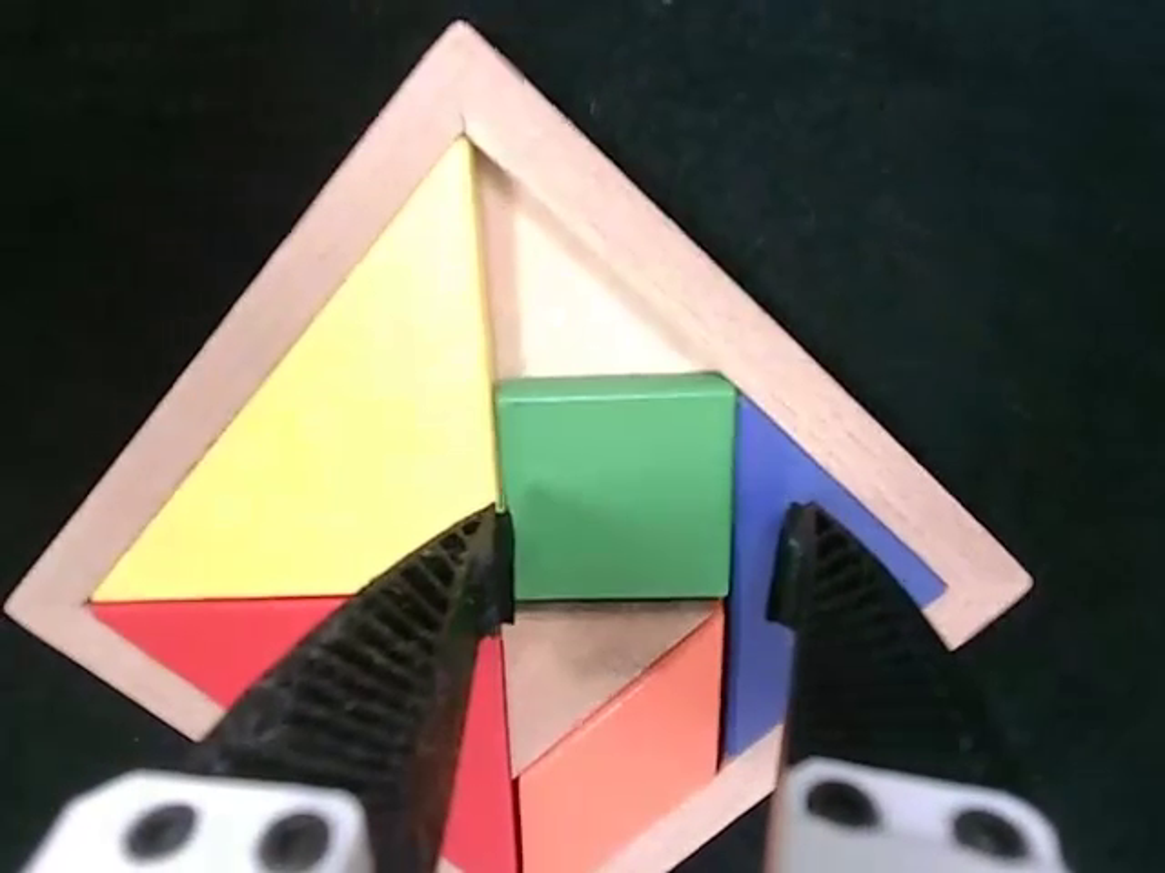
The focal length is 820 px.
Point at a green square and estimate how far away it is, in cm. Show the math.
Position in the image: (617, 481)
Edges: (501, 490), (733, 485)
Span in pixels = sqrt((733 - 501)^2 + (490 - 485)^2) = 232 px
Physical span ≈ 3.7 cm
Depth = focal length * physical span / span in pixels = 820 * 3.7 / 232 = 13.1 cm
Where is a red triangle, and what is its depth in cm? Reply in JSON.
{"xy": [202, 637], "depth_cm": 14.1}
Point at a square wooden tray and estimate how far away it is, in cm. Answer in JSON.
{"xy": [729, 322], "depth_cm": 12.4}
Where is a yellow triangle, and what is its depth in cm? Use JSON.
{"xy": [348, 439], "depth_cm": 12.9}
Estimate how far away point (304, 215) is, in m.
0.12
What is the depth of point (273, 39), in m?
0.12
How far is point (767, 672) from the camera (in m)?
0.14
